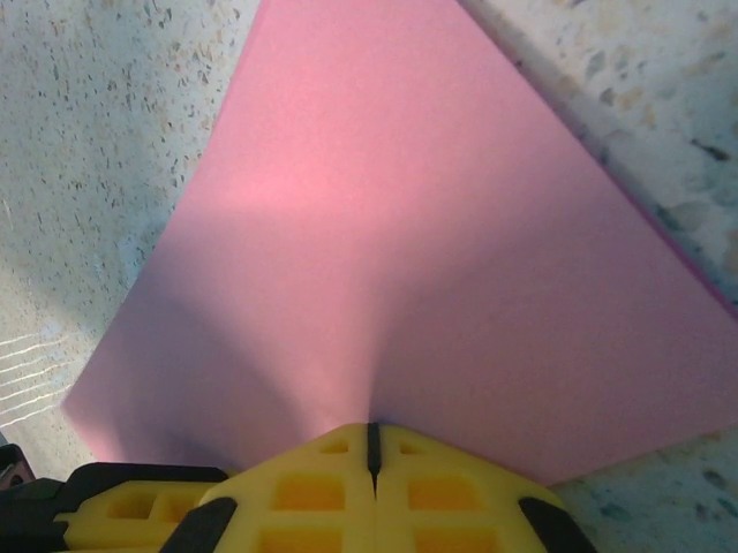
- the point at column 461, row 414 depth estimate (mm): 78
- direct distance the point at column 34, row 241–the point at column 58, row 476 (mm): 244
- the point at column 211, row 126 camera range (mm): 104
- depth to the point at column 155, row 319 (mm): 153
